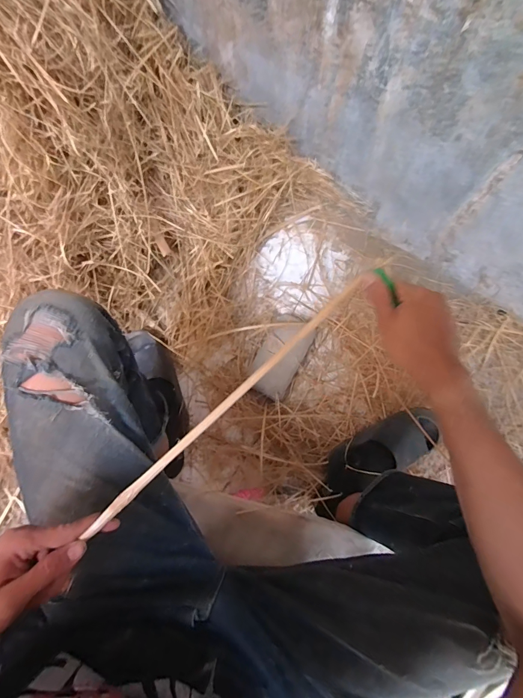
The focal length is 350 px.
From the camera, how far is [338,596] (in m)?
0.427

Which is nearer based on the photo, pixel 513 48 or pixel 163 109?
pixel 513 48

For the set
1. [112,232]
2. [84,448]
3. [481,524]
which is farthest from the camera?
[112,232]

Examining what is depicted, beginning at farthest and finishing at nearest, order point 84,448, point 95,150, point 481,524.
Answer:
1. point 95,150
2. point 84,448
3. point 481,524

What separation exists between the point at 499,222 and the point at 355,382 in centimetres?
48.4

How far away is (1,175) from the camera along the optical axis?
0.643 metres

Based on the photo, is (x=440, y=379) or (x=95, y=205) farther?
(x=95, y=205)

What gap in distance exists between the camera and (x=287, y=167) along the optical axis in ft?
3.028

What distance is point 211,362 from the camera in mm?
914

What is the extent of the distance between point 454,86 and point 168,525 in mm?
853

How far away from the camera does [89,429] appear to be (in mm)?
418

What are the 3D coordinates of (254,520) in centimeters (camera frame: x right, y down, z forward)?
(-1.0, 28.4, 57.9)

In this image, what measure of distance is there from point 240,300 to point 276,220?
0.281m

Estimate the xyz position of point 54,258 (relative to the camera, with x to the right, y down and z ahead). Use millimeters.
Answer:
(-409, -179, 728)

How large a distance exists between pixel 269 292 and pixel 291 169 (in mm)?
328

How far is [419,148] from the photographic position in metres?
0.739

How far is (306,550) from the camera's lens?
0.579 m

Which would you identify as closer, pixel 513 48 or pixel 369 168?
pixel 513 48

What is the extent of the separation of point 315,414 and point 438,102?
2.239ft

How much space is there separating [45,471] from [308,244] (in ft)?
2.746

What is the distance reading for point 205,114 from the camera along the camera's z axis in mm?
840

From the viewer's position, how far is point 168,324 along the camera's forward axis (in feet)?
3.094

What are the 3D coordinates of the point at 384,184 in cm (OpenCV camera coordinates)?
(31.1, -41.2, 86.7)
